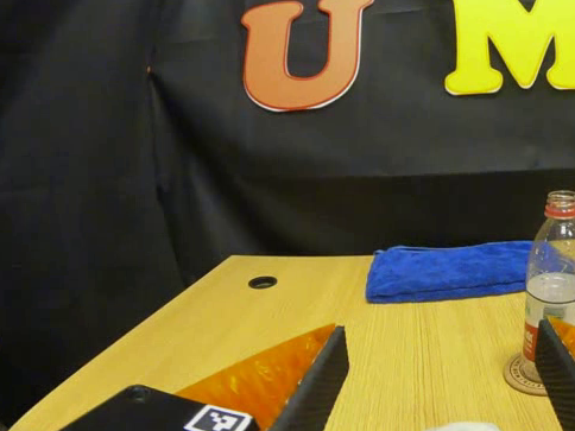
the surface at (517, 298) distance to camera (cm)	46
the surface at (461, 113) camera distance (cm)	62
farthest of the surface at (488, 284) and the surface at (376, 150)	surface at (376, 150)
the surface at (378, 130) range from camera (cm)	70
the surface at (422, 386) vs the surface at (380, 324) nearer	surface at (422, 386)
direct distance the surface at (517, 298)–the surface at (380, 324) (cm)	20
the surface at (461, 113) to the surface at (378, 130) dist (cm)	17
